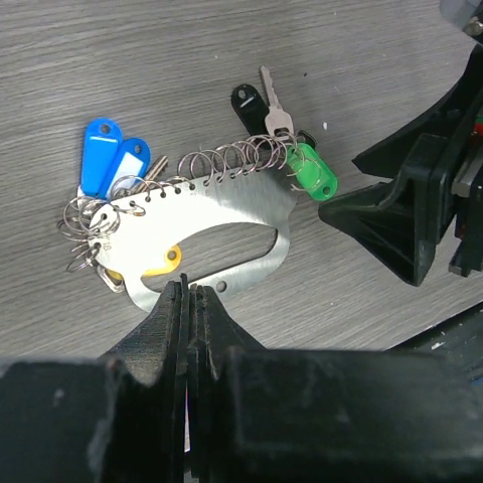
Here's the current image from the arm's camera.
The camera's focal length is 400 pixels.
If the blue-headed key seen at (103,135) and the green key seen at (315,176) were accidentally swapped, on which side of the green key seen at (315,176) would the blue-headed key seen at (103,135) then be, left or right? right
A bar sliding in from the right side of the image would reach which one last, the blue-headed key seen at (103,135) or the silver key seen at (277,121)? the blue-headed key
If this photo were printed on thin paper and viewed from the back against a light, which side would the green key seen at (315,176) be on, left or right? left
